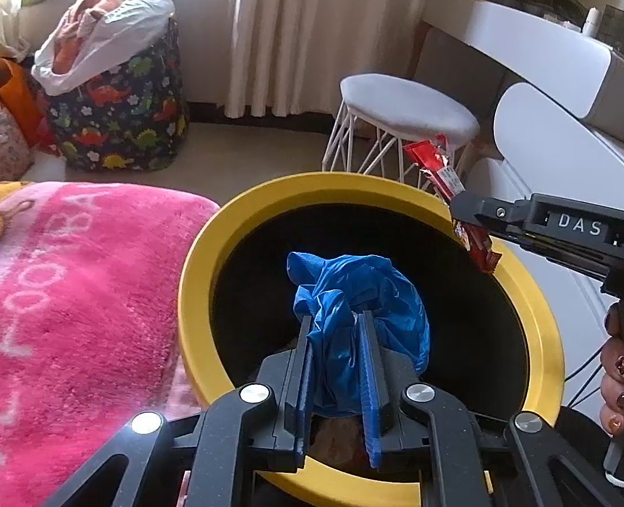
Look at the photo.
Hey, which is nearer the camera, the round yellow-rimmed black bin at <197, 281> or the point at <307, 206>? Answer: The round yellow-rimmed black bin at <197, 281>
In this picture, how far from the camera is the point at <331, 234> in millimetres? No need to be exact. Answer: 308 millimetres
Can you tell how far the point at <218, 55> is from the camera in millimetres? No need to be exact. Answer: 1143 millimetres
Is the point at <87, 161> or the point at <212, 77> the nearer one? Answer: The point at <87, 161>
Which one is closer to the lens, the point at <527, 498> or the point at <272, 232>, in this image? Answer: The point at <527, 498>
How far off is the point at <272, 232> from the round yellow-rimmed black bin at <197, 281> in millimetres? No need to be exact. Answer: 90 millimetres
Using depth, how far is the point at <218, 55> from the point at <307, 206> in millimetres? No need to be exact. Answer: 1163 millimetres
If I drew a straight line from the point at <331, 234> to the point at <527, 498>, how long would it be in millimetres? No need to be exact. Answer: 272 millimetres
